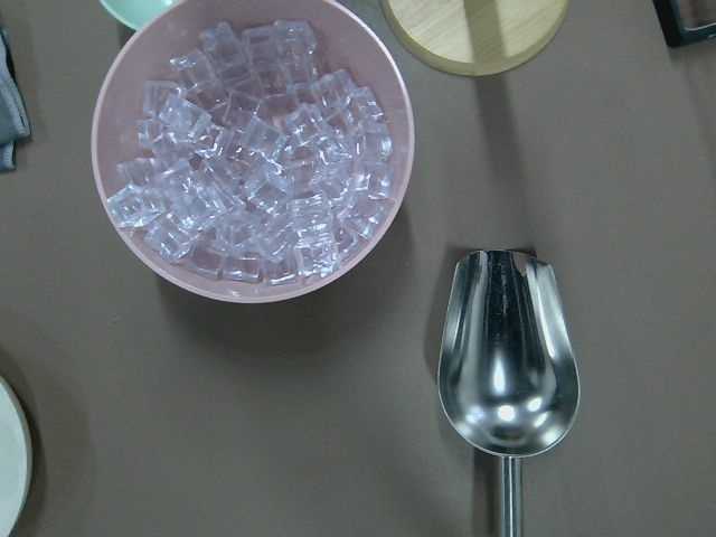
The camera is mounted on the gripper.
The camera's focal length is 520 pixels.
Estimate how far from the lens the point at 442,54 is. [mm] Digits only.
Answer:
401
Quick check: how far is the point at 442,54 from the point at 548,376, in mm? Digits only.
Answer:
255
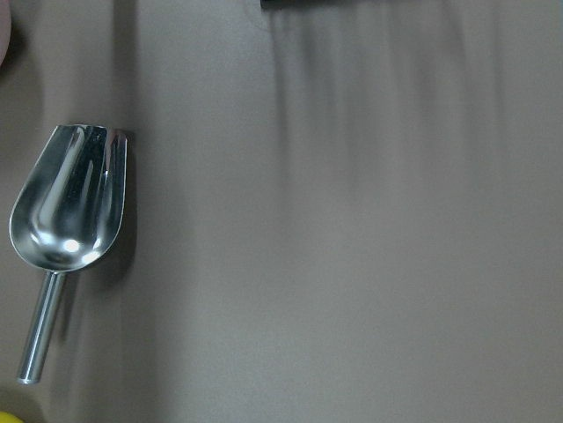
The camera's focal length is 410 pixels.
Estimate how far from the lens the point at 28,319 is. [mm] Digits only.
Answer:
396
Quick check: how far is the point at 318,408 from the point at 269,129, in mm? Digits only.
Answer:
283
